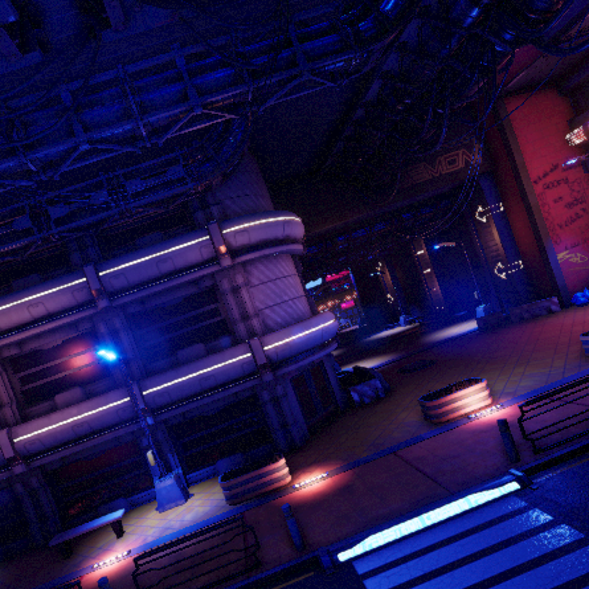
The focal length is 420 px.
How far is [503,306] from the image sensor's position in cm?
3015

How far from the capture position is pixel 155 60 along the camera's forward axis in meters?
9.28

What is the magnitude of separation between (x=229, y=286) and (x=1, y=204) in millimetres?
9037

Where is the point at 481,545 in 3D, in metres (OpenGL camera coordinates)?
(3.50, -4.79, -7.89)

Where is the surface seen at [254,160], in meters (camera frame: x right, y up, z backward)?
(-1.88, 5.85, -19.60)

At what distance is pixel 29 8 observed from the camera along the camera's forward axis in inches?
325

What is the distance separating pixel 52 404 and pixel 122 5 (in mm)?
13509

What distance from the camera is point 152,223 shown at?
17.0 m

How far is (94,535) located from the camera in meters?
13.9

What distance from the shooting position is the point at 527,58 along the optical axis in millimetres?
27287

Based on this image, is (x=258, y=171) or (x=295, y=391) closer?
(x=295, y=391)

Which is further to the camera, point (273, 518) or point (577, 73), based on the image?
point (577, 73)

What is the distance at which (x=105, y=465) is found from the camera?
15652 millimetres

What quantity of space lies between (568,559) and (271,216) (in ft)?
45.5

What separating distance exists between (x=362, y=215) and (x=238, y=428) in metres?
15.5

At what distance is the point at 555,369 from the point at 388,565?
1116cm

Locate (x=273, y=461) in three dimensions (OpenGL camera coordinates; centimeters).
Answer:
(-73, -553, -1341)

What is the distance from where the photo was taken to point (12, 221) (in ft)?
42.6

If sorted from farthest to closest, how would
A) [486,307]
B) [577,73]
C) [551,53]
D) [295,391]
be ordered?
[486,307] → [577,73] → [295,391] → [551,53]

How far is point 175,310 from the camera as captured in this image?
1680 cm

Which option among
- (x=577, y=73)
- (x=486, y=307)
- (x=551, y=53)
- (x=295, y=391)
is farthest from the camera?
(x=486, y=307)

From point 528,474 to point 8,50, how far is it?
1377 cm

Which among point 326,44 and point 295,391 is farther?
point 295,391
